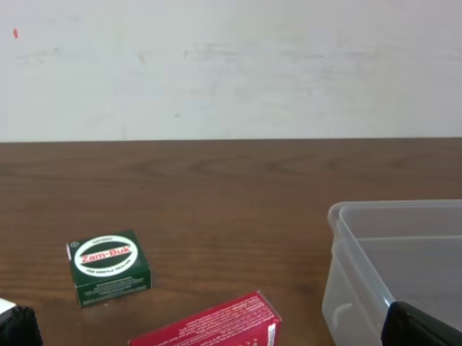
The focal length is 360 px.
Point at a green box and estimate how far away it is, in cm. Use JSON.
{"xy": [106, 256], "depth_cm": 32.4}
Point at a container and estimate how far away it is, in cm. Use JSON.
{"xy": [458, 256], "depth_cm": 30.1}
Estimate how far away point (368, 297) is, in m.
0.211
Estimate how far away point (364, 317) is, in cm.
23.7
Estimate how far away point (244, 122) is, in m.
0.611
